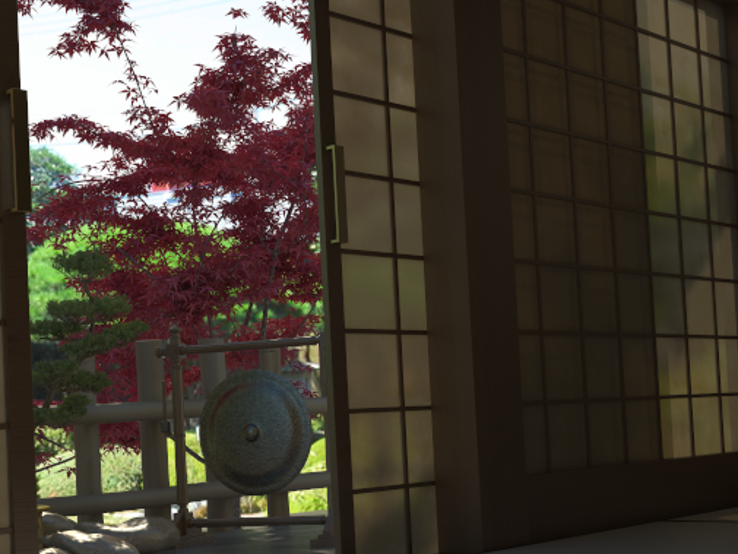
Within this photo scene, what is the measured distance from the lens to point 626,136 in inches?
203

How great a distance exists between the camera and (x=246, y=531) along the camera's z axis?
682 cm

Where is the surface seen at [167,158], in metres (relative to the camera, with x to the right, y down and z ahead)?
(-1.22, -0.72, 8.06)

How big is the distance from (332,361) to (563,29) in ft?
5.67

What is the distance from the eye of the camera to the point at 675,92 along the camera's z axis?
18.0 feet

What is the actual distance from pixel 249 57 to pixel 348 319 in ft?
13.8

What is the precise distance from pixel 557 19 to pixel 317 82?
1.24 metres

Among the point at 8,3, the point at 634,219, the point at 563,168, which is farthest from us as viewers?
the point at 634,219

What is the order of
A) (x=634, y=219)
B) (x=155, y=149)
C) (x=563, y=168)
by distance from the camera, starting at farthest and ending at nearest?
(x=155, y=149), (x=634, y=219), (x=563, y=168)

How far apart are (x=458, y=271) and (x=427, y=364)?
34cm

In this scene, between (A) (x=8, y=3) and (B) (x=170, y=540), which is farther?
(B) (x=170, y=540)

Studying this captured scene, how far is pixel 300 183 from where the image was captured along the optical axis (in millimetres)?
7829

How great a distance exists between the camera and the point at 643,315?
511 cm

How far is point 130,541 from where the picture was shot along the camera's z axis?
5364mm

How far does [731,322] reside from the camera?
563 cm

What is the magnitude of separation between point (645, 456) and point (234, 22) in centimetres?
709

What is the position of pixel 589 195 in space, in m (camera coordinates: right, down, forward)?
(0.84, -0.31, 4.92)

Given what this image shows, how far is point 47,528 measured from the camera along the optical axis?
18.1 ft

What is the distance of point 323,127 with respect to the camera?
160 inches

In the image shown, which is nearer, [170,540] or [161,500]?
[170,540]

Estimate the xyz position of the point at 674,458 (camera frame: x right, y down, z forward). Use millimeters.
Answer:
(1241, 735, 5170)

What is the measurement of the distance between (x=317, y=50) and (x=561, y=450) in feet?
5.45
